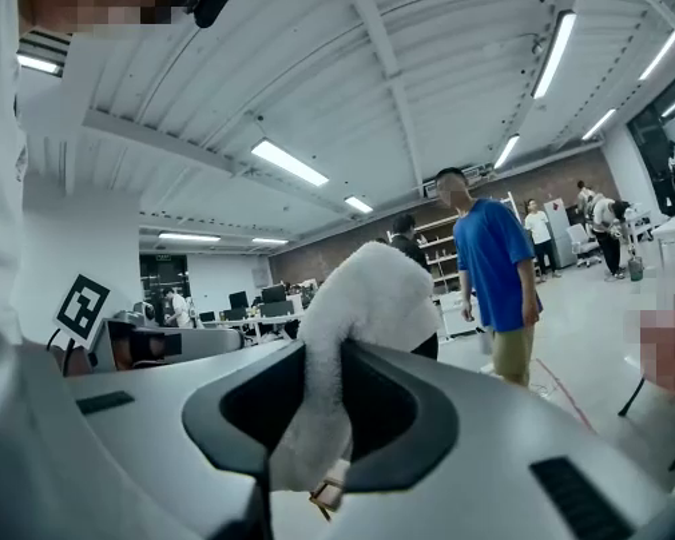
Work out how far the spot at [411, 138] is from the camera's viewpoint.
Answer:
2.14 meters
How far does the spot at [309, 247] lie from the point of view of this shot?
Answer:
5.17 meters
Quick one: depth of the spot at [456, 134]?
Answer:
2.42 meters
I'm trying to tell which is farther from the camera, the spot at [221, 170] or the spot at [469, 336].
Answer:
the spot at [469, 336]
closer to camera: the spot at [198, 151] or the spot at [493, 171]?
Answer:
the spot at [198, 151]
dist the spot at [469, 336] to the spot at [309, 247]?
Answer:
4.00 meters
